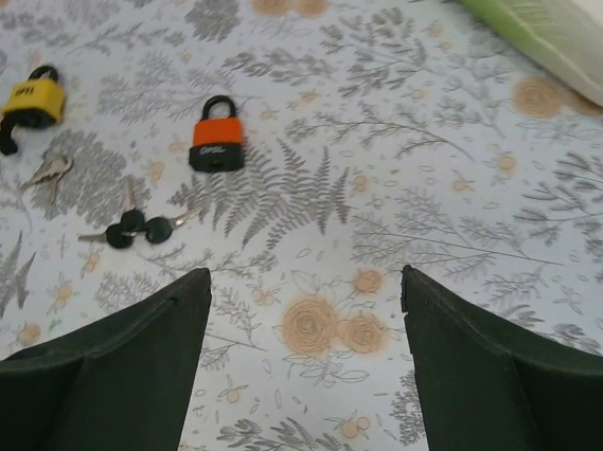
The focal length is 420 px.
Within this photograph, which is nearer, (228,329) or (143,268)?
(228,329)

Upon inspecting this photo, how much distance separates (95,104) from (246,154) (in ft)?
0.55

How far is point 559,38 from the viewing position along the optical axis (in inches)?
11.83

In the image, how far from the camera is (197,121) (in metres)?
0.38

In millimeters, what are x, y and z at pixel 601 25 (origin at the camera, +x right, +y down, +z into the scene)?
(206, -137, 279)

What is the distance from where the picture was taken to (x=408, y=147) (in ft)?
1.13

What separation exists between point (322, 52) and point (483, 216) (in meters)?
0.21

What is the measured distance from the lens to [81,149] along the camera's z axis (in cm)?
39.5

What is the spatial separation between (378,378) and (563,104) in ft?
0.87

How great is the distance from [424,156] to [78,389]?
31.8 centimetres

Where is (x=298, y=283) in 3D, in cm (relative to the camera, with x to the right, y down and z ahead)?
(-0.2, 4.5, 32.9)

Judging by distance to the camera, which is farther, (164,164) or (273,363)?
(164,164)

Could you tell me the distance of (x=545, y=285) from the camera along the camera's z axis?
0.30 metres

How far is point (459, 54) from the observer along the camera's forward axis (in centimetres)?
36.1

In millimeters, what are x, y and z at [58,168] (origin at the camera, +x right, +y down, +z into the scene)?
(-225, -53, 387)

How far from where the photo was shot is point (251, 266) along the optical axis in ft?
1.11

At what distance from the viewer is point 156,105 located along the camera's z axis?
39.5 cm

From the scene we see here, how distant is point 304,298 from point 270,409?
85 millimetres

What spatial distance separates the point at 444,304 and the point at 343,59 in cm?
32.1

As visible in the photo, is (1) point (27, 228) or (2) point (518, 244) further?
(1) point (27, 228)

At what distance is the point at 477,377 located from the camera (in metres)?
0.08

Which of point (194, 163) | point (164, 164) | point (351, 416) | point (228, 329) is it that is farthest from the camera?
point (164, 164)

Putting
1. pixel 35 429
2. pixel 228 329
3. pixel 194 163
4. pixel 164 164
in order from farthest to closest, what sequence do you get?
1. pixel 164 164
2. pixel 194 163
3. pixel 228 329
4. pixel 35 429
